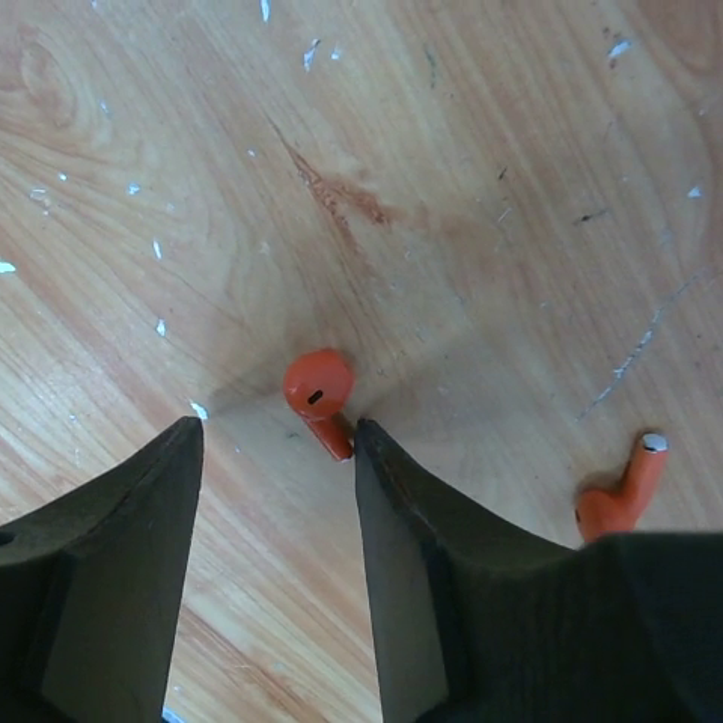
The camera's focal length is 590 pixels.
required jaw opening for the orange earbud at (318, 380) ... 1.3 centimeters
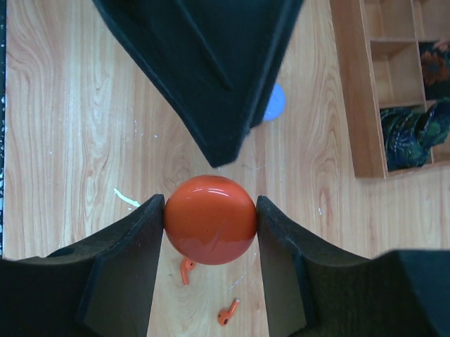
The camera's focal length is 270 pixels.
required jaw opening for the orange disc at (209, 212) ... 4.6 centimeters
